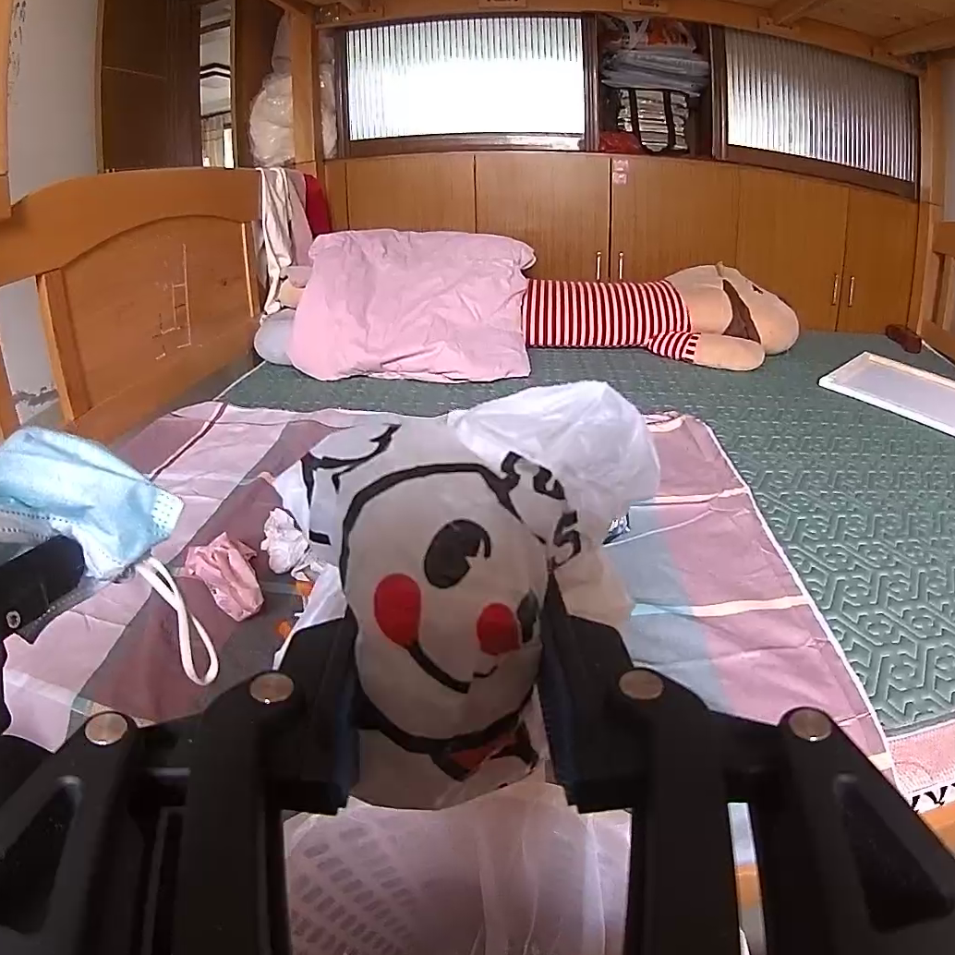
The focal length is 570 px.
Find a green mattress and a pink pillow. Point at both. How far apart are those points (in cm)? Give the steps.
Green mattress: at (896, 522), depth ≈ 59.3 cm
Pink pillow: at (393, 305), depth ≈ 116.7 cm
Offset across the image ≈ 82.3 cm
Depth offset = 116.7 − 59.3 = 57.4 cm
Total distance = √(offset across the image² + depth offset²) = √(82.3² + 57.4²) = 100.3 cm
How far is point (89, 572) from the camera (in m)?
0.146
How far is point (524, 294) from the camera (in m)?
1.265
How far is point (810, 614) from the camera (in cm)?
46.7
